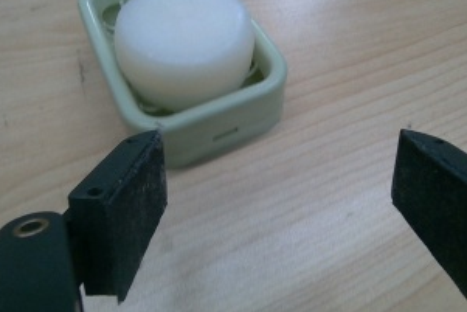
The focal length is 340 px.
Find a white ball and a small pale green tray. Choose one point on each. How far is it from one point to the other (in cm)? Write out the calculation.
White ball: at (182, 36), depth ≈ 15.0 cm
Small pale green tray: at (205, 129), depth ≈ 15.8 cm
Gap in the image plane ≈ 4.2 cm
Depth gap = 15.8 - 15.0 = 0.8 cm
Total distance = √(gap in the image plane² + depth gap²) = √(4.2² + 0.8²) = 4.3 cm
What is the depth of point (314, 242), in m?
0.152
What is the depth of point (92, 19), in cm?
18.3
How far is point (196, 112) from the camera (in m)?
0.150
